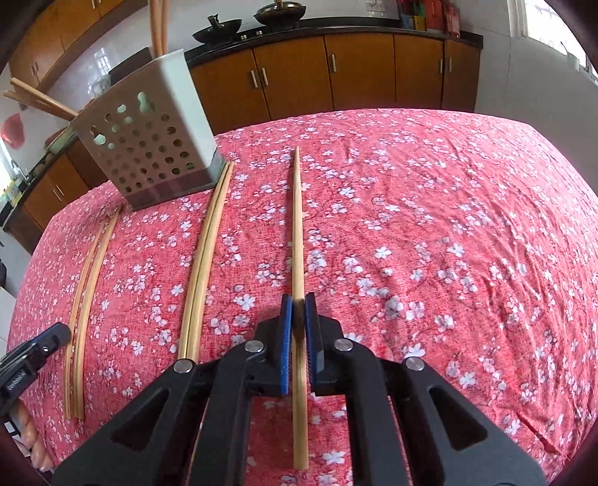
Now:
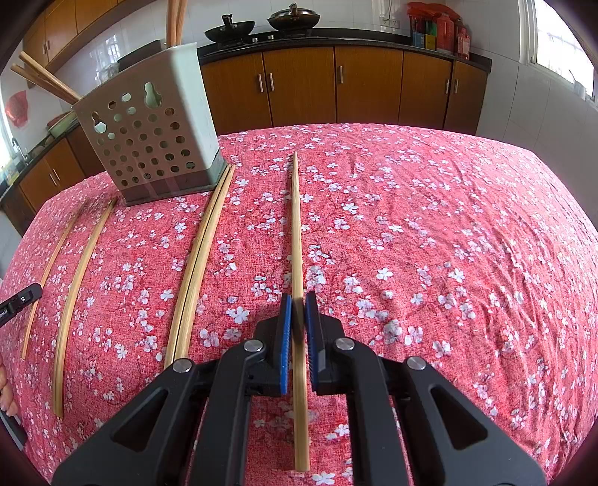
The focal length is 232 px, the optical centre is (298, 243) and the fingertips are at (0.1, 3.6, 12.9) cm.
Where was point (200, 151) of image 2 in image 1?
[198, 152]
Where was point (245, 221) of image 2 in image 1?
[247, 214]
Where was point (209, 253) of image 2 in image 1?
[215, 247]
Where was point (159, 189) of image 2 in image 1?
[162, 192]
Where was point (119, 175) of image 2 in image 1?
[122, 182]
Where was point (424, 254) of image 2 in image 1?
[421, 230]
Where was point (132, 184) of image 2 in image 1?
[136, 190]
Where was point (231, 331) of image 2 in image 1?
[239, 318]
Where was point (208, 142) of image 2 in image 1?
[205, 142]
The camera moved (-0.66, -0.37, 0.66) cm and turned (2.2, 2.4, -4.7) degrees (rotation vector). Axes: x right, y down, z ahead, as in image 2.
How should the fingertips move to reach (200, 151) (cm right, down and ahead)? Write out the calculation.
Same point in image 1: (198, 152)
Lens distortion: too large to triangulate
Depth ≈ 18.6 cm
Right of the camera ≈ -9.0 cm
Down from the camera ≈ -8.3 cm
From the fingertips = (right, down, depth) - fingertips = (-9.0, -8.3, 18.6) - (0.1, 3.6, 12.9) = (-9.1, -11.9, 5.7) cm
Would the fingertips close on that exact spot? no
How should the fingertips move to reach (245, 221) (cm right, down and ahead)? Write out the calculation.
Same point in image 1: (247, 214)
Lens distortion: small
Corrected for the turn = (247, 214) rotated by (-2.2, -2.4, 4.7) degrees = (239, 218)
Shift in x = 239 - 245 = -6 px, too small to triangulate
Depth ≈ 18.2 cm
Right of the camera = (x - centre x) * depth / focal length = (245 - 298) * 18.2 / 232 = -4.2 cm
Down from the camera = (y - centre y) * depth / focal length = (221 - 243) * 18.2 / 232 = -1.7 cm
From the fingertips = (right, down, depth) - fingertips = (-4.2, -1.7, 18.2) - (0.1, 3.6, 12.9) = (-4.3, -5.3, 5.3) cm
Would the fingertips close on that exact spot? no
